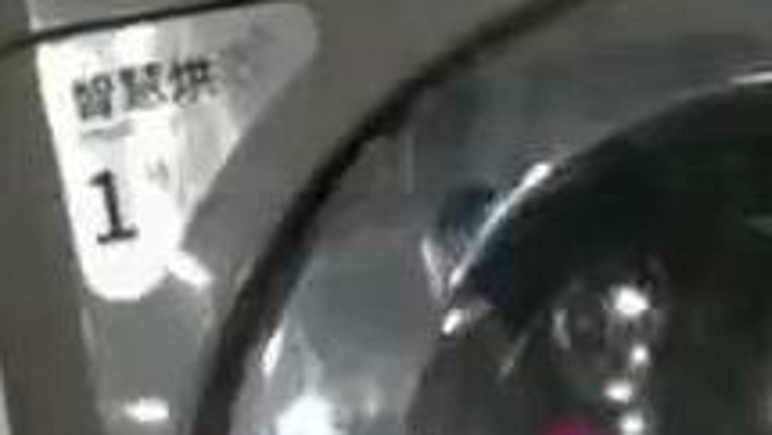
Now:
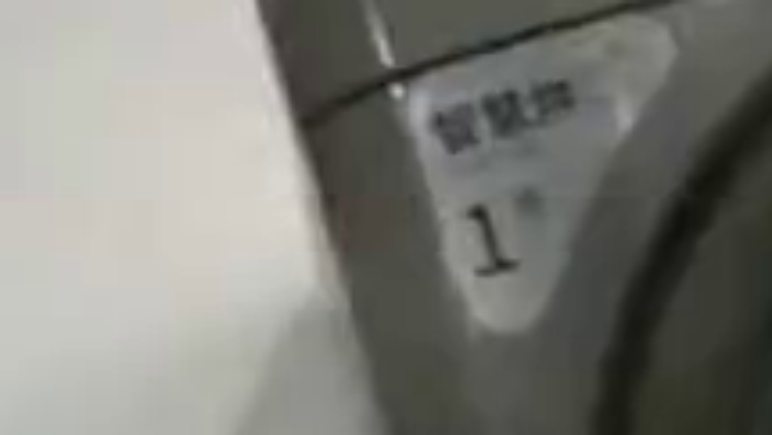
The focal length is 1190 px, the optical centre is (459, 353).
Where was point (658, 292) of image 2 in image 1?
[279, 275]
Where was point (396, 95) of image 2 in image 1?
[37, 57]
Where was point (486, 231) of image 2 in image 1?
[109, 199]
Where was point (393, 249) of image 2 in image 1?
[18, 212]
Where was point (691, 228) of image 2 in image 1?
[318, 214]
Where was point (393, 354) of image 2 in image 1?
[10, 316]
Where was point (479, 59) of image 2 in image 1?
[123, 30]
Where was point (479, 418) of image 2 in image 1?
[84, 385]
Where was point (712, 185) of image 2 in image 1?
[343, 174]
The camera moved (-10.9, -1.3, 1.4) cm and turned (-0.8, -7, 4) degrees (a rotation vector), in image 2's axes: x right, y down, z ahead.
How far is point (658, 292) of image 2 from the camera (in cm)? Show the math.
Match in image 1: (279, 275)
Lens distortion: small
Without the rotation = (279, 275) rotated by (0.8, 7, -4) degrees = (420, 267)
Disparity in x = 420 − 658 = -238 px
Pixels from centre = 420 − 459 = -39 px
Depth = (focal length × move right − pixels from centre × move ahead) / disparity = (1190 × (-10.9) − (-39) × 1.4) / (-238) = (-12971 − (-54.6)) / (-238) = -12916.4 / (-238) = 54.3 cm
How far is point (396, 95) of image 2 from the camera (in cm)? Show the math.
Match in image 1: (37, 57)
Lens distortion: small
Without the rotation = (37, 57) rotated by (0.8, 7, -4) degrees = (174, 74)
Disparity in x = 174 − 396 = -222 px
Pixels from centre = 174 − 459 = -285 px
Depth = (focal length × move right − pixels from centre × move ahead) / disparity = (1190 × (-10.9) − (-285) × 1.4) / (-222) = (-12971 − (-399)) / (-222) = -12572 / (-222) = 56.6 cm
